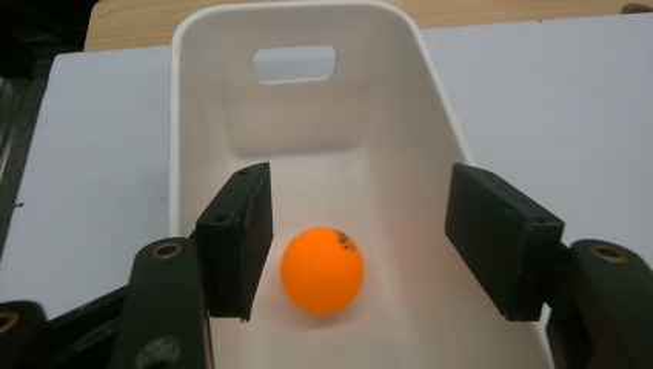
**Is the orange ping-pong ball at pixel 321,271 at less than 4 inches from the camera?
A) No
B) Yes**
A

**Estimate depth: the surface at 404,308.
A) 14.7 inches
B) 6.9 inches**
B

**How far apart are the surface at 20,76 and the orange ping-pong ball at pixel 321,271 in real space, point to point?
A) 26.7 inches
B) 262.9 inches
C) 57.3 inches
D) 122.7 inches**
C

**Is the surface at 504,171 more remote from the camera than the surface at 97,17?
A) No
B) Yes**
A

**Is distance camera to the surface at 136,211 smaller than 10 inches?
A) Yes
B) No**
A

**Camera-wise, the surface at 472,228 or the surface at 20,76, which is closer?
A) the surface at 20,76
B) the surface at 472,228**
B

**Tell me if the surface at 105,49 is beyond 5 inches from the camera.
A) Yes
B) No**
A

